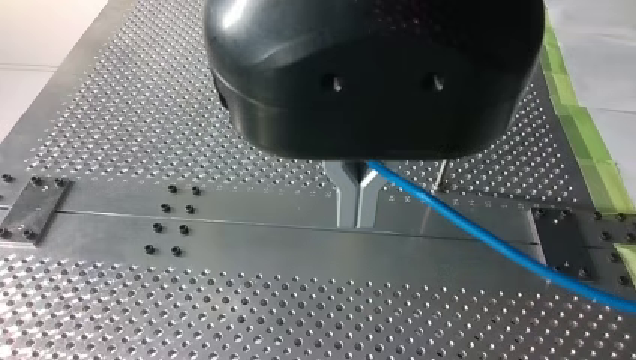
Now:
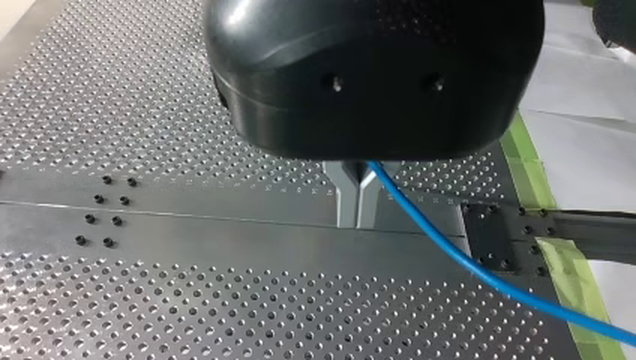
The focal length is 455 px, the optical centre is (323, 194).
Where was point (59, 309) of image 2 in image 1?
[131, 318]
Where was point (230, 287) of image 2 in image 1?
[296, 296]
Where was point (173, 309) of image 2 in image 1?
[241, 318]
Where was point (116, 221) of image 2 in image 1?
[183, 230]
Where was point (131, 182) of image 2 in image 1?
[195, 191]
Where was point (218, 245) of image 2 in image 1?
[282, 253]
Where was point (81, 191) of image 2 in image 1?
[148, 200]
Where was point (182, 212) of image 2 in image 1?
[245, 220]
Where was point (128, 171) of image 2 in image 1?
[191, 180]
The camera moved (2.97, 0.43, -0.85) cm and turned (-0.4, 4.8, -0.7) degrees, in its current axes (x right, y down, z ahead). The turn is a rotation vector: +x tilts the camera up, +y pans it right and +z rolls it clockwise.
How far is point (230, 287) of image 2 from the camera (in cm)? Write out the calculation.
Same point in image 1: (296, 296)
Lens distortion: small
Without the rotation = (296, 296) rotated by (0.4, -4.8, 0.7) degrees = (256, 293)
Shift in x = 256 − 230 = 26 px
Pixels from centre = 256 − 323 = -67 px
Depth = (focal length × move right − pixels from centre × move ahead) / shift = (455 × 2.97 − (-67) × (-0.85)) / 26 = (1351.35 − 56.95) / 26 = 1294.4 / 26 = 49.8 cm
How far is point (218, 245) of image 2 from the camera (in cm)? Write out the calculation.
Same point in image 1: (282, 253)
Lens distortion: small
Without the rotation = (282, 253) rotated by (0.4, -4.8, 0.7) degrees = (243, 250)
Shift in x = 243 − 218 = 25 px
Pixels from centre = 243 − 323 = -80 px
Depth = (focal length × move right − pixels from centre × move ahead) / shift = (455 × 2.97 − (-80) × (-0.85)) / 25 = (1351.35 − 68) / 25 = 1283.35 / 25 = 51.3 cm
